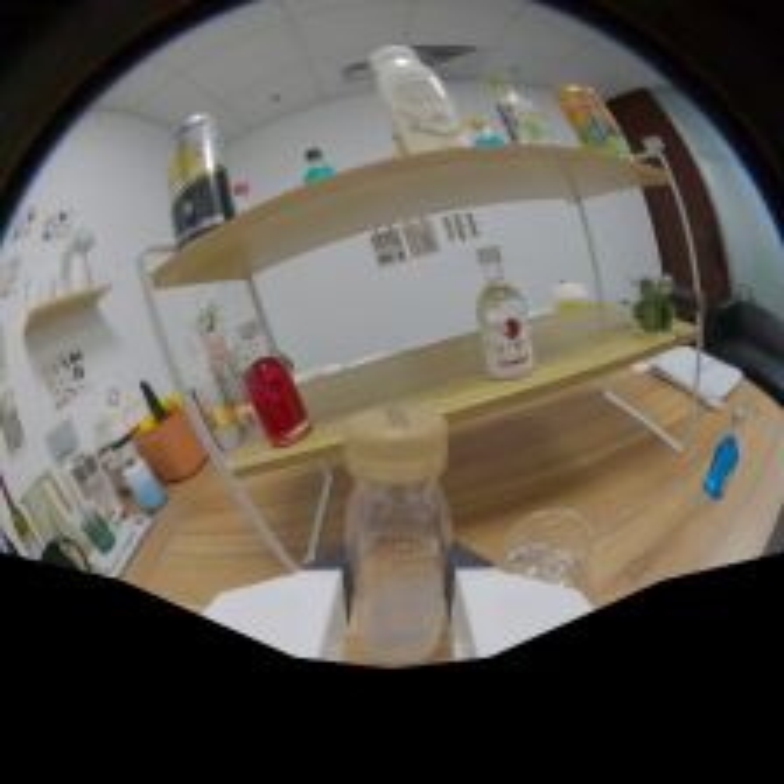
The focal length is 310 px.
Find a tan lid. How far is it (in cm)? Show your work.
Pixel: (397, 446)
Opposite edges: (348, 444), (446, 444)
Apparent span = 446 - 348 = 98 px
Real span ~ 3.0 cm
Distance = focal length * real span / apparent span = 310 * 3.0 / 98 = 9.5 cm
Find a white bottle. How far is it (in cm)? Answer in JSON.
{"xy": [502, 313], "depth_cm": 19.6}
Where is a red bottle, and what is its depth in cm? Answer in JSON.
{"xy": [271, 386], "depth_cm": 21.3}
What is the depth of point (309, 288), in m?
1.905
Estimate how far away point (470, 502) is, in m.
0.329
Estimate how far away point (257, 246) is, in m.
0.218
